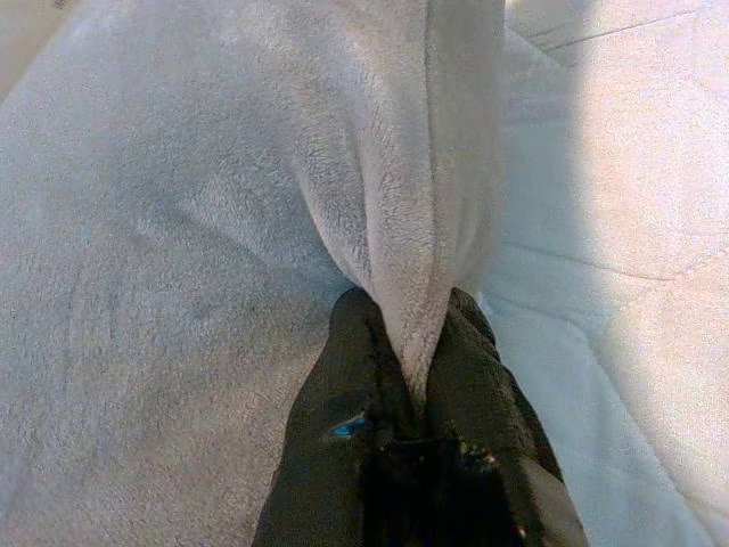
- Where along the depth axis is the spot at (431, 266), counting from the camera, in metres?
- Approximately 0.074 metres
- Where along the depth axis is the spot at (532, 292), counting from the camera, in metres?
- Approximately 0.181 metres
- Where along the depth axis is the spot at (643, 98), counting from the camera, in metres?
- Approximately 0.191 metres
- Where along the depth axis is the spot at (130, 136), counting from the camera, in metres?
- Approximately 0.108 metres
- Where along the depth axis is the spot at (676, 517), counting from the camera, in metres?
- Approximately 0.130 metres
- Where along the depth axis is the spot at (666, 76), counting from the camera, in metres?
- Approximately 0.190 metres
